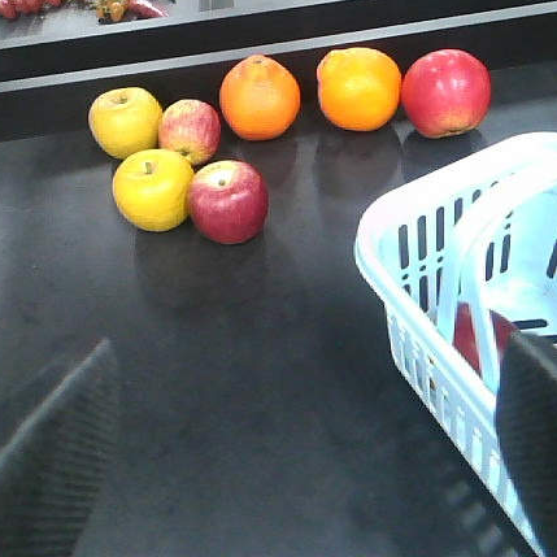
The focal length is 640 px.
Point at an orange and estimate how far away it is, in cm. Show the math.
Position in the image: (360, 79)
Opposite edges: (358, 47), (358, 130)
Size in pixels = 130 - 47 = 83 px
Physical size ≈ 8.8 cm
Depth = focal length · physical size / size in pixels = 640 · 8.8 / 83 = 67.9 cm
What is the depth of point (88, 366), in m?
0.106
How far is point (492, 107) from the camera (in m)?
0.747
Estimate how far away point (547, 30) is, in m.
0.766
